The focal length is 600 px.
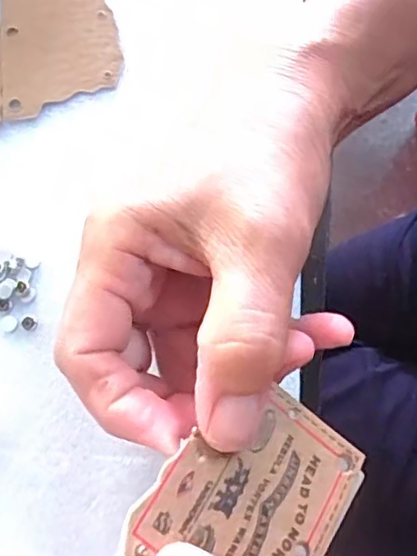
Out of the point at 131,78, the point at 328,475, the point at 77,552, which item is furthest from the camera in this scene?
the point at 131,78

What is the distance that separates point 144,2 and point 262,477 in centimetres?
21.4

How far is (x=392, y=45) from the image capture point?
21.8 cm

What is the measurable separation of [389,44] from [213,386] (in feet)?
0.462

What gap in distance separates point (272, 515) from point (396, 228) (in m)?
0.323

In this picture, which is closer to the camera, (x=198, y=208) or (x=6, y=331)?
(x=198, y=208)

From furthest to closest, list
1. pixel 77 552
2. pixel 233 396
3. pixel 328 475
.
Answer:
pixel 77 552 → pixel 328 475 → pixel 233 396

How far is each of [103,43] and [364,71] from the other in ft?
0.409

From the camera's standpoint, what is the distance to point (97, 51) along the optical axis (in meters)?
0.271

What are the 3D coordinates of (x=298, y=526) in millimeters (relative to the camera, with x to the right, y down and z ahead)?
(26, 73, 179)

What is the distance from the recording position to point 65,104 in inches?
10.55

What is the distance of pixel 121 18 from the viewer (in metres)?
0.273

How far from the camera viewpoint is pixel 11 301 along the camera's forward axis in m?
0.252

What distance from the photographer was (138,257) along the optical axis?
177 millimetres

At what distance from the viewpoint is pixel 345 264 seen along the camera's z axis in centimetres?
44.6

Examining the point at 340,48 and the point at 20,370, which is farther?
the point at 20,370

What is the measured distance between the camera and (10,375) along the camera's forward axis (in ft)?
0.819

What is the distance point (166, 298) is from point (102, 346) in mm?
38

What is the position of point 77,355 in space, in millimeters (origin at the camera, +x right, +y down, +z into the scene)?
(-38, 23, 174)

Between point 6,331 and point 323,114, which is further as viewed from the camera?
point 6,331

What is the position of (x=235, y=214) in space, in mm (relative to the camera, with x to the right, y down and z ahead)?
(8, -18, 168)

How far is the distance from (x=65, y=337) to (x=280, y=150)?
0.084 m

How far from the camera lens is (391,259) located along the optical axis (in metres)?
0.427
